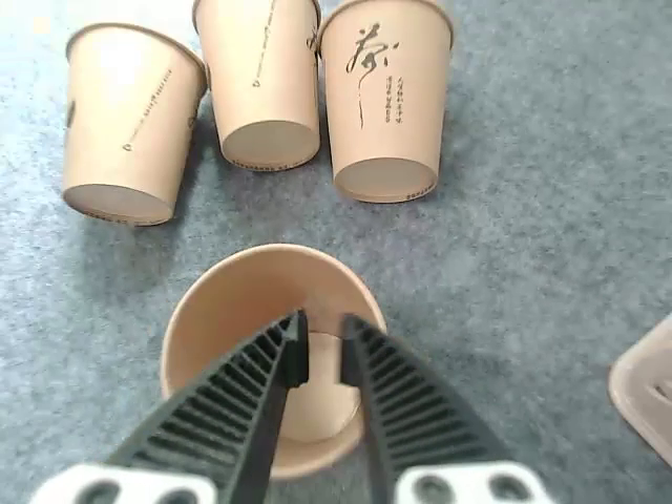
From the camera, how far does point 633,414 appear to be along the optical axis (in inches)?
8.41

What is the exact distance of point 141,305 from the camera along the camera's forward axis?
26.5 cm

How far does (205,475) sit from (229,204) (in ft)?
0.699

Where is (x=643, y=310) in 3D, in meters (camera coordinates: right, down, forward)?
(0.151, 0.031, 0.232)

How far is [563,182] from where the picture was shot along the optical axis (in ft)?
0.872

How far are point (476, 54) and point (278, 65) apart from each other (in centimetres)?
14.2

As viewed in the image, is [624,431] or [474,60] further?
[474,60]

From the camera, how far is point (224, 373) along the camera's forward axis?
105mm

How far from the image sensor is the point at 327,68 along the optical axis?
24.2 centimetres

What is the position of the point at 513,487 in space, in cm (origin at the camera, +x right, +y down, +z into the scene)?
(2.9, 3.8, 7.5)

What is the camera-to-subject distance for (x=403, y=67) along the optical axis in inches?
8.76

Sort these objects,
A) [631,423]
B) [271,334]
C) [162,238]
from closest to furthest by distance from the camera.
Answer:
[271,334], [631,423], [162,238]

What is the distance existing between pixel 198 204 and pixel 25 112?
0.146 m

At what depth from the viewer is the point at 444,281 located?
0.816 ft

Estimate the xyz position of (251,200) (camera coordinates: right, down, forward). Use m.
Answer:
(-0.046, -0.027, 0.277)

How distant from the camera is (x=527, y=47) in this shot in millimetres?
304

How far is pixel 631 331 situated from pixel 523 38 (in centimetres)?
19.2

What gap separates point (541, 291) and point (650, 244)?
0.205 ft

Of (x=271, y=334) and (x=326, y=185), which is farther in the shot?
(x=326, y=185)

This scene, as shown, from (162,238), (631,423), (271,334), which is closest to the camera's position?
(271,334)

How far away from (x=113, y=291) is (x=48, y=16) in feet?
0.750

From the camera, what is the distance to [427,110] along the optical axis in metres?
0.230
